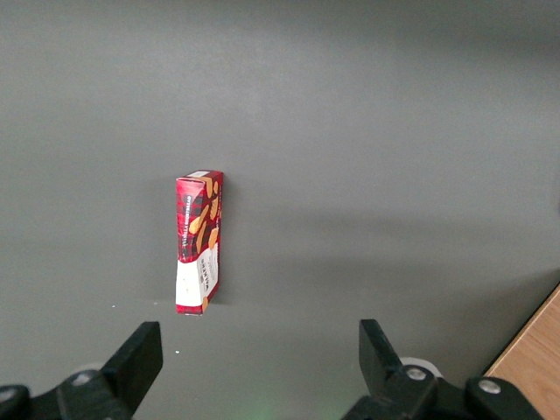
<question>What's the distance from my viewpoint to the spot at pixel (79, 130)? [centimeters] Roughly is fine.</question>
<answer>Around 52 cm.</answer>
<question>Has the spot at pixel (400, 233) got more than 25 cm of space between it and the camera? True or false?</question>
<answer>True.</answer>
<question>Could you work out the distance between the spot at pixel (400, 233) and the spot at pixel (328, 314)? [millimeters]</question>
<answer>Around 189 mm.</answer>
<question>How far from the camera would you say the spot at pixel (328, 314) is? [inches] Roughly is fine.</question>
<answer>Around 24 in.</answer>
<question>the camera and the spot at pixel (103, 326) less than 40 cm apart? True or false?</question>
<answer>False.</answer>
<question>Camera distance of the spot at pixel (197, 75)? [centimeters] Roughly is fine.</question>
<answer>Around 50 cm.</answer>
